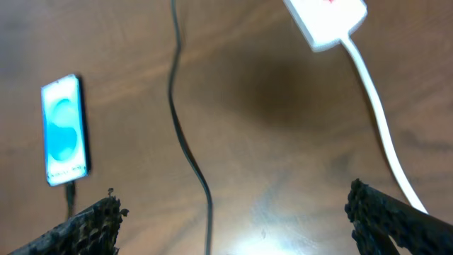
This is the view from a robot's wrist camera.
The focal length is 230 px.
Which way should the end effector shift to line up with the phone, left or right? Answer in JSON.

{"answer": "left"}

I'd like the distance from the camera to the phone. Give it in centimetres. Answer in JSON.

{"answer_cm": 34.1}

